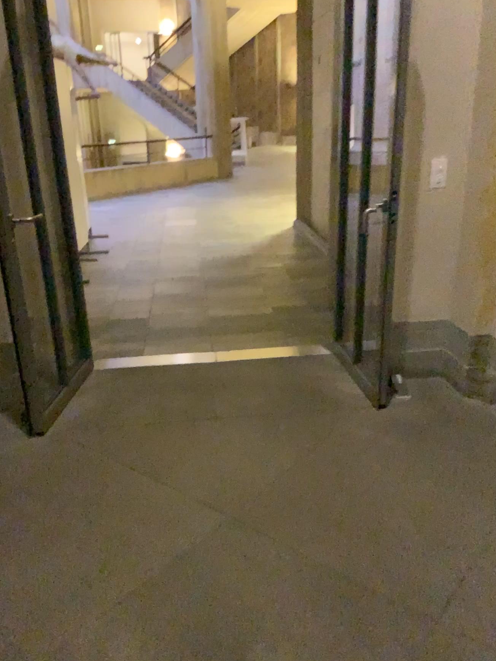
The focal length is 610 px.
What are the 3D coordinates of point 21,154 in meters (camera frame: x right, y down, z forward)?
(-1.04, -0.81, 2.79)

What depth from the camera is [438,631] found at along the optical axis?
1.81 m

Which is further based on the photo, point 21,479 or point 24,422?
point 24,422

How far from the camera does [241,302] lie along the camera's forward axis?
4823 mm

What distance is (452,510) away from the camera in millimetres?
2328

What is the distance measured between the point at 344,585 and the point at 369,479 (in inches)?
24.4

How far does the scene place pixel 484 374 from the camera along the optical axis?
3.19 m

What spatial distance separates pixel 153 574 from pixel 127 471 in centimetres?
66

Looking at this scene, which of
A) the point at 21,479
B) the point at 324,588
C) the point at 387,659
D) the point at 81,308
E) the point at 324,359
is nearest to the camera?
the point at 387,659

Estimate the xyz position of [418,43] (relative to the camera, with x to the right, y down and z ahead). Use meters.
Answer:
(0.82, -1.39, 2.91)

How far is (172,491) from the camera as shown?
99.3 inches

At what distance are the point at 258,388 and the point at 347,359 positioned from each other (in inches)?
21.9

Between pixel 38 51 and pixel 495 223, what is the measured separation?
2.51 meters

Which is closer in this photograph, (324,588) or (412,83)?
(324,588)

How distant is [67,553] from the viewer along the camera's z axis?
217 centimetres

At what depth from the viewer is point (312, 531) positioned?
2252 mm

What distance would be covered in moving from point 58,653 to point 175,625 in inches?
13.5

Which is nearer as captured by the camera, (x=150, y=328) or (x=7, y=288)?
(x=7, y=288)

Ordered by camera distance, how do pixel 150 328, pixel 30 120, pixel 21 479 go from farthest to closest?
pixel 150 328
pixel 30 120
pixel 21 479

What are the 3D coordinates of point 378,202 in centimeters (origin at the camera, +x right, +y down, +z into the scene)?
(68, -67, 318)

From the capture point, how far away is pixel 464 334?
3.36m

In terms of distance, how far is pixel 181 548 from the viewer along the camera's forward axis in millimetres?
2192

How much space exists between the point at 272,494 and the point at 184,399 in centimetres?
98
